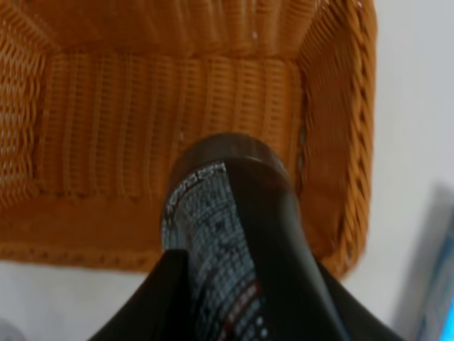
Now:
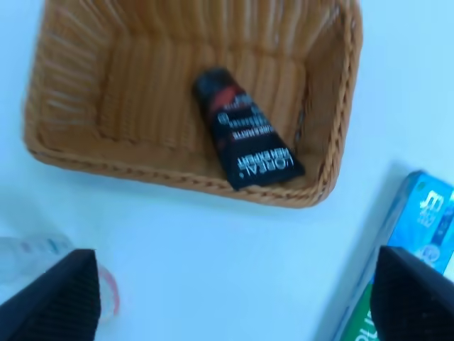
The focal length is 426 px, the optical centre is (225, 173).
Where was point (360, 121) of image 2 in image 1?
[382, 131]
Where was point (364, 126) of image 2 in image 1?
[389, 136]
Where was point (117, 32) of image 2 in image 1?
[44, 52]
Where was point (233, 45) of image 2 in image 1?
[197, 50]
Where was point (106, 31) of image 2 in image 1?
[29, 54]
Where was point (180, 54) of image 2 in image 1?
[130, 71]
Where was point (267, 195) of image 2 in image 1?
hidden
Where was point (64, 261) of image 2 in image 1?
on the gripper
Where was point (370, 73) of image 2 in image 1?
[389, 64]
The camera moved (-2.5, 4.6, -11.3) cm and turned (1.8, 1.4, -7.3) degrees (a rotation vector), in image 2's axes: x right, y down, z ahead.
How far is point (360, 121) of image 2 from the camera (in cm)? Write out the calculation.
Match in image 1: (382, 131)
Lens distortion: small
With the camera's turn undone = (382, 131) rotated by (-1.8, -1.4, 7.3) degrees = (373, 164)
Parallax in y = 164 − 121 = 43 px
Pixels from centre = 164 − 173 = -9 px
Depth = (focal length × move down − pixels from centre × move ahead) ÷ parallax = (426 × 4.6 − (-9) × (-11.3)) ÷ 43 = (1959.6 − 101.7) ÷ 43 = 1857.9 ÷ 43 = 43.2 cm
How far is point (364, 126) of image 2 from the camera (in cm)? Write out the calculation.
Match in image 1: (389, 136)
Lens distortion: small
With the camera's turn undone = (389, 136) rotated by (-1.8, -1.4, 7.3) degrees = (379, 170)
Parallax in y = 170 − 126 = 44 px
Pixels from centre = 170 − 173 = -3 px
Depth = (focal length × move down − pixels from centre × move ahead) ÷ parallax = (426 × 4.6 − (-3) × (-11.3)) ÷ 44 = (1959.6 − 33.9) ÷ 44 = 1925.7 ÷ 44 = 43.8 cm
